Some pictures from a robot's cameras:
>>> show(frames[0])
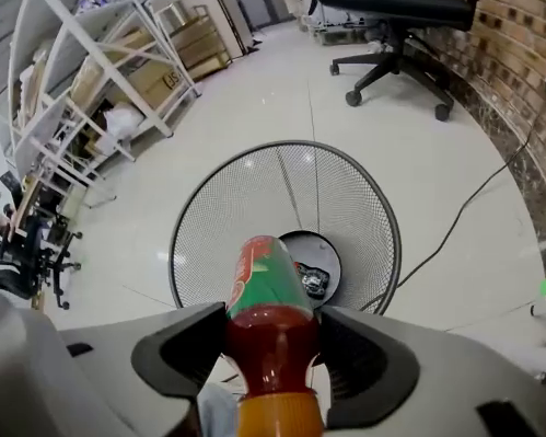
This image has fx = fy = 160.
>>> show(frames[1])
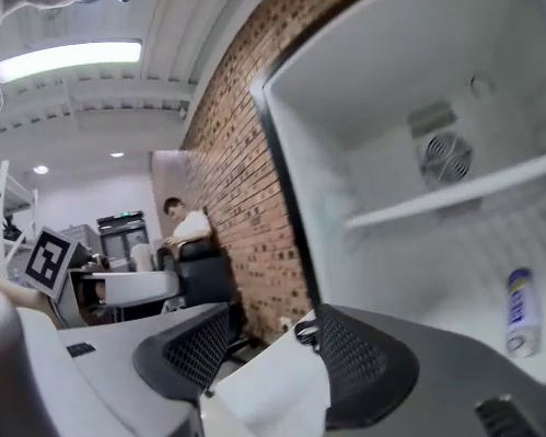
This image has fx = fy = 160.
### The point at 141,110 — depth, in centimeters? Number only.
155.8

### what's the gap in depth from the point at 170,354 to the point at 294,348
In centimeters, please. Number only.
29.2

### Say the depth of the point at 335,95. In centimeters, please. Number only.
21.2

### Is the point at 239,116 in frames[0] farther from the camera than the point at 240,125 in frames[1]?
No.

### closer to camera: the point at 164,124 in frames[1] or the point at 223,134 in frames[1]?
point at 223,134 in frames[1]

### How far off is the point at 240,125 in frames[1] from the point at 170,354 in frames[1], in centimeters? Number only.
121.1

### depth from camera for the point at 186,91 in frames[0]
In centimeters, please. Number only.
105.8

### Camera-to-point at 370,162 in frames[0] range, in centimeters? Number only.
45.7

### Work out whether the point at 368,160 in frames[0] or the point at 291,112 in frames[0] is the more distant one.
point at 291,112 in frames[0]

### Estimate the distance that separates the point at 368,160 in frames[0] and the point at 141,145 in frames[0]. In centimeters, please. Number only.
167.8

